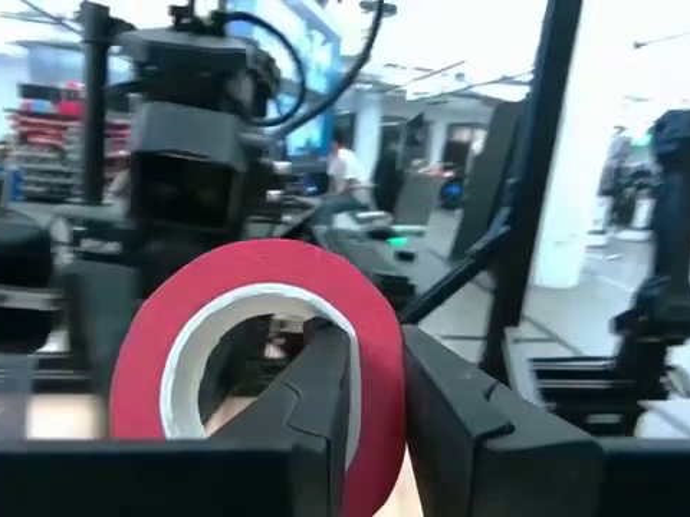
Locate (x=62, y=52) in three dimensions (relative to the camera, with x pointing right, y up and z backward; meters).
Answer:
(-2.453, 1.792, -3.943)

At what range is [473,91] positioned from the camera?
4.717 m

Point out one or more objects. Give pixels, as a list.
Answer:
- red tape (258, 372)

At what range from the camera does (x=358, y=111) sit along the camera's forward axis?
4.569 metres

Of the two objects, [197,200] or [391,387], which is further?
[197,200]

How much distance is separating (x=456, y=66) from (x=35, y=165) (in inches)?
151.96

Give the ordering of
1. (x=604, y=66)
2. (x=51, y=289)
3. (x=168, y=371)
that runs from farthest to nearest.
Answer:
(x=604, y=66)
(x=51, y=289)
(x=168, y=371)

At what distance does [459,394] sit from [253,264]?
0.053 meters

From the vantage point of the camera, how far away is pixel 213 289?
102mm

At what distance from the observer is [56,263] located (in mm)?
197

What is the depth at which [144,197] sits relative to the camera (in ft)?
0.654

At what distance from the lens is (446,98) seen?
15.189 feet

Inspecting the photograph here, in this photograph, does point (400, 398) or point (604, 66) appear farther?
point (604, 66)

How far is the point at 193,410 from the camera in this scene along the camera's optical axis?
102mm

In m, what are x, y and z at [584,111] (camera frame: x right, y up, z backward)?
(1.827, 1.127, -3.604)

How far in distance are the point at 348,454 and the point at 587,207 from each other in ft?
13.564

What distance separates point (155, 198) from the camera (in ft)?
0.656
